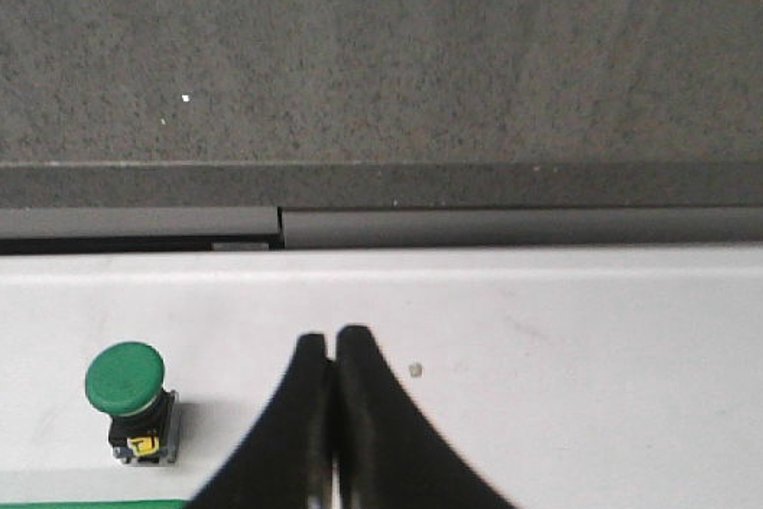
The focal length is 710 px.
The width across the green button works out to 3.7 centimetres.
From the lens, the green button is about 35.2 centimetres away.
